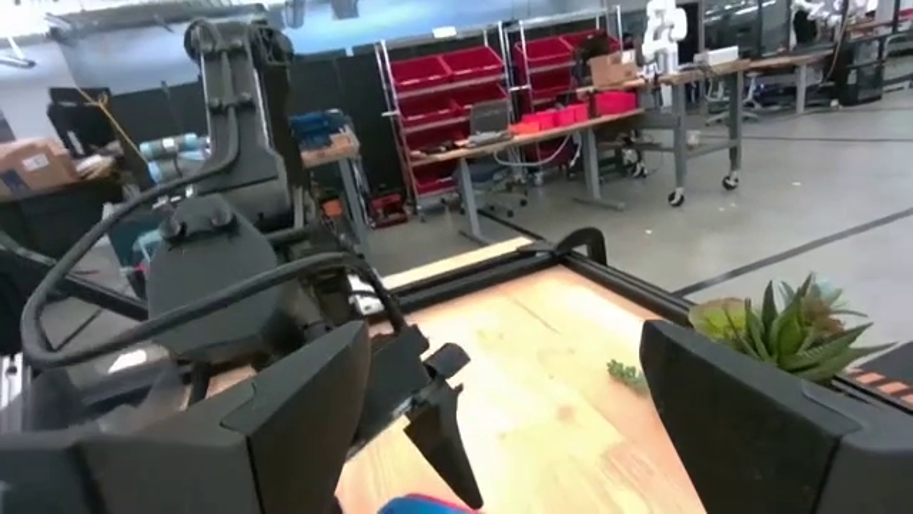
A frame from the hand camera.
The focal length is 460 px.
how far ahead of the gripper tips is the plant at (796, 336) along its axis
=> Approx. 17.4 cm.
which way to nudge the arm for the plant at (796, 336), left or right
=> I'm going with right.
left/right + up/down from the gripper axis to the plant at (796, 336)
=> Shift 21.7 cm to the right and 10.1 cm down.
